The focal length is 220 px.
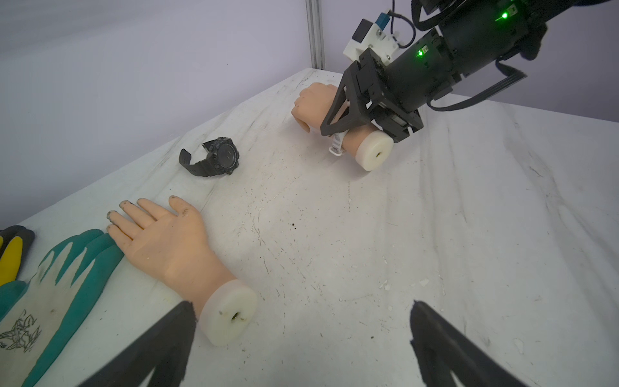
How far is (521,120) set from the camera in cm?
36.5

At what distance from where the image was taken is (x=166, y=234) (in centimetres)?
26.0

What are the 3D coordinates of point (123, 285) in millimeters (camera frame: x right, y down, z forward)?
(-214, 105, 256)

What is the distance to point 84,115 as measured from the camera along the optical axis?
0.39 meters

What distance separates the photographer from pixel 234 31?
1.680 feet

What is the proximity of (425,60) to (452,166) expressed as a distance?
166 millimetres

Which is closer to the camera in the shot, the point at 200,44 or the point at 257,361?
the point at 257,361

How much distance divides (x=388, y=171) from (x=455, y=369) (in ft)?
0.92

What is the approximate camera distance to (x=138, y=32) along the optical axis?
396mm

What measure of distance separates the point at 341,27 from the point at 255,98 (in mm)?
313

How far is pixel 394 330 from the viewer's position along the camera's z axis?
192 mm

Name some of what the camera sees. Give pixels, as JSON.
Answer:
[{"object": "thin whitish band", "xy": [338, 145]}]

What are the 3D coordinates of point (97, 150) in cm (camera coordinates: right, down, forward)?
(-40.0, -7.2, 41.8)

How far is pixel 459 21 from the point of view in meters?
0.19

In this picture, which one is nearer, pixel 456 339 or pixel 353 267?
pixel 456 339

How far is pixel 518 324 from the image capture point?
0.599 feet

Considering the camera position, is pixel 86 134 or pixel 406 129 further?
pixel 86 134

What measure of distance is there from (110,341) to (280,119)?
0.42 metres
